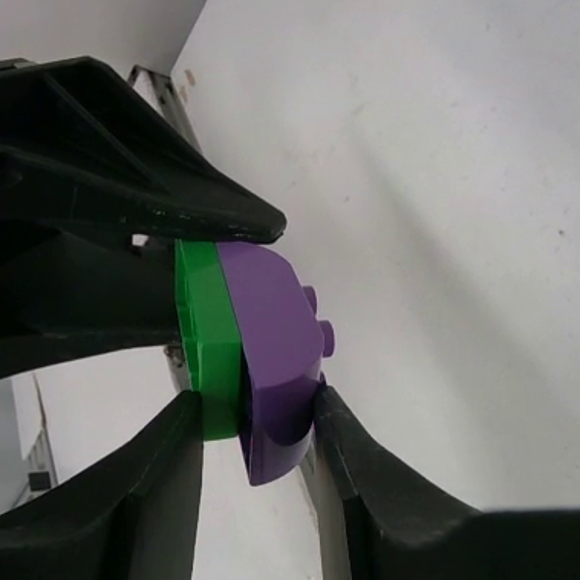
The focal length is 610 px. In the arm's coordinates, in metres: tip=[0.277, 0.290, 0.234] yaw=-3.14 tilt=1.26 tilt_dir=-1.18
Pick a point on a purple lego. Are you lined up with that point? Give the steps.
Purple lego: pixel (286, 345)
Where the gripper would land, going straight down: (260, 400)
Gap right in the image ~ 0.016 m
Gap up in the image ~ 0.011 m
Image right, in the arm's axes = (cos(yaw), sin(yaw)) = (cos(-3.14), sin(-3.14)) = (-1.000, -0.002)
Image up, in the arm's axes = (-sin(yaw), cos(yaw)) = (0.002, -1.000)
Move = gap right * image right + gap up * image up = 0.016 * (-1.000, -0.002) + 0.011 * (0.002, -1.000) = (-0.016, -0.011) m
Target = tip + move = (0.277, 0.290) + (-0.016, -0.011) = (0.261, 0.279) m
Length of the move = sqrt((-0.016)**2 + (-0.011)**2) = 0.019 m
Lined up (within 0.02 m)? 0.019 < 0.02, so yes
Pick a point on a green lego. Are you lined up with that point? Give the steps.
Green lego: pixel (208, 326)
Where the gripper would land, going straight down: (260, 400)
Gap right in the image ~ 0.002 m
Gap up in the image ~ 0.016 m
Image right, in the arm's axes = (cos(yaw), sin(yaw)) = (cos(-3.14), sin(-3.14)) = (-1.000, -0.002)
Image up, in the arm's axes = (-sin(yaw), cos(yaw)) = (0.002, -1.000)
Move = gap right * image right + gap up * image up = 0.002 * (-1.000, -0.002) + 0.016 * (0.002, -1.000) = (-0.002, -0.016) m
Target = tip + move = (0.277, 0.290) + (-0.002, -0.016) = (0.275, 0.274) m
Length of the move = sqrt((-0.002)**2 + (-0.016)**2) = 0.016 m
Lined up (within 0.02 m)? 0.016 < 0.02, so yes
